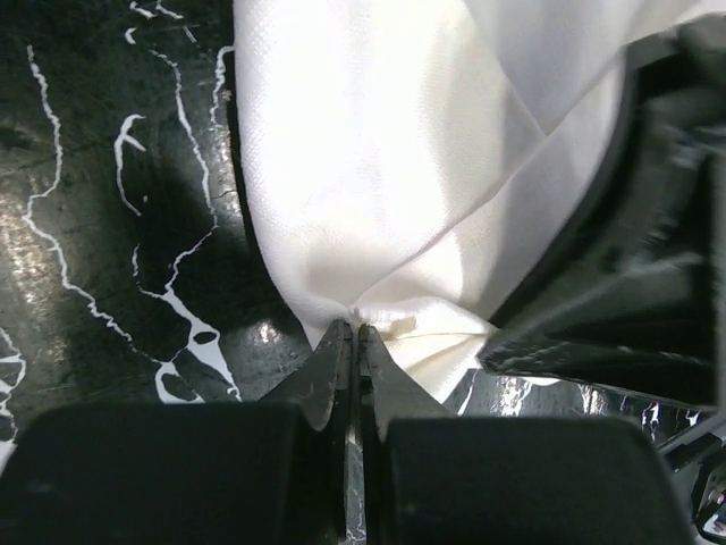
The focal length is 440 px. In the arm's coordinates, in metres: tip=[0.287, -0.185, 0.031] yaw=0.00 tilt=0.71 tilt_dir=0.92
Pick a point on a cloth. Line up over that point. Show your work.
Cloth: at (424, 139)
Going straight down, the gripper lands at: (334, 313)
Gap right in the picture ~ 0.034 m
Gap up in the picture ~ 0.063 m
Picture right, in the arm's axes = (cos(yaw), sin(yaw)) = (cos(0.00), sin(0.00)) = (1.000, 0.000)
Picture up, in the arm's axes = (-sin(yaw), cos(yaw)) = (0.000, 1.000)
Move = gap right * picture right + gap up * picture up = 0.034 * (1.000, 0.000) + 0.063 * (0.000, 1.000) = (0.034, 0.063) m
Target = tip + move = (0.287, -0.185) + (0.034, 0.063) = (0.321, -0.122) m
Distance to move = sqrt(0.034**2 + 0.063**2) = 0.072 m
Lined up before the move (within 0.02 m)? 0.072 >= 0.02, so no
